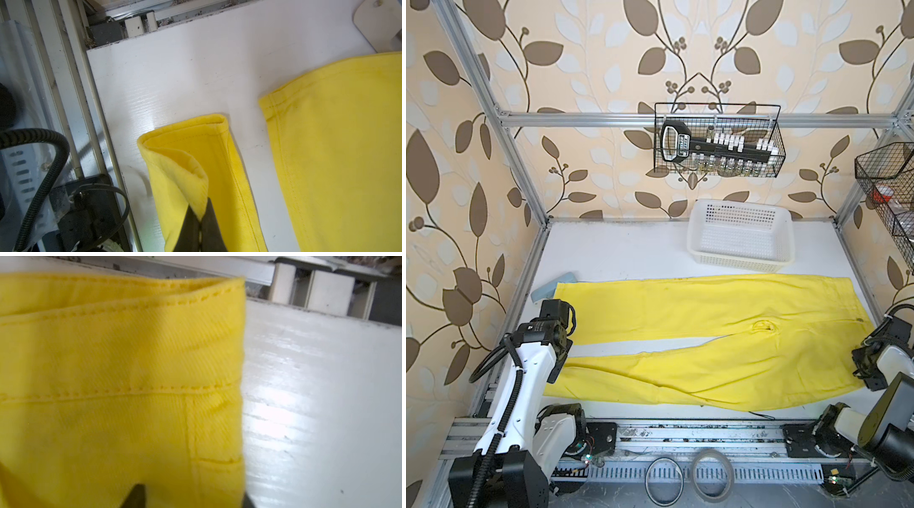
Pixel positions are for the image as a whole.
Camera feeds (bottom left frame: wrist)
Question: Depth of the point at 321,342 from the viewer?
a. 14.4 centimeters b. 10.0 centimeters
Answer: b

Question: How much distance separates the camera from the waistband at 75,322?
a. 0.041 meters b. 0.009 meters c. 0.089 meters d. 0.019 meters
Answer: c

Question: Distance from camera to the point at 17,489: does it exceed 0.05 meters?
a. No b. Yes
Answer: b

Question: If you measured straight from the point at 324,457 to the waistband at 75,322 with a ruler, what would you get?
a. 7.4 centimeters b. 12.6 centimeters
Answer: b

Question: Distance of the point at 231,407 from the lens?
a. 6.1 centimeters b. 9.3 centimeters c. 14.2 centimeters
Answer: b

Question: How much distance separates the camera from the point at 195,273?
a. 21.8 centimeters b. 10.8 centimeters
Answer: b

